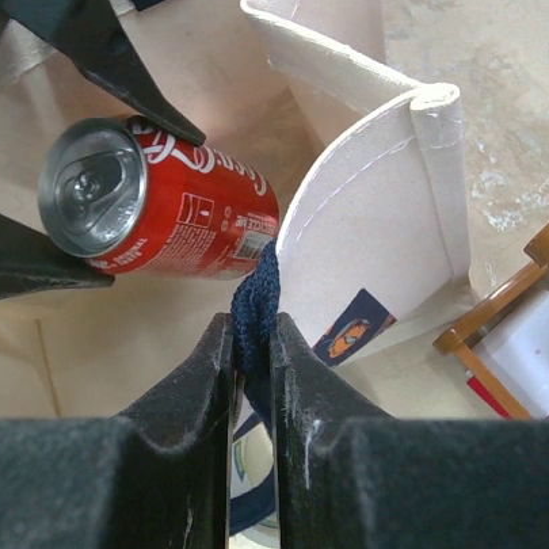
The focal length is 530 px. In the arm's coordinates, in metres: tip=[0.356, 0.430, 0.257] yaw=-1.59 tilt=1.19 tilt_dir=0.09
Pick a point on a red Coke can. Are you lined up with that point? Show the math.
Red Coke can: at (132, 197)
Where the gripper would land if it went straight down: (253, 322)
Offset right in the image ≈ -0.051 m
Offset up in the image ≈ 0.052 m
Image right, in the arm's axes = (cos(yaw), sin(yaw)) = (cos(-1.59), sin(-1.59)) = (-0.019, -1.000)
Image up, in the arm's axes = (-sin(yaw), cos(yaw)) = (1.000, -0.019)
Move = offset right · image right + offset up · image up = -0.051 · (-0.019, -1.000) + 0.052 · (1.000, -0.019) = (0.053, 0.050) m
Target = tip + move = (0.356, 0.430) + (0.053, 0.050) = (0.409, 0.480) m
Length of the move = √(0.053² + 0.050²) = 0.073 m
Lined up (within 0.02 m)? 0.073 ≥ 0.02, so no
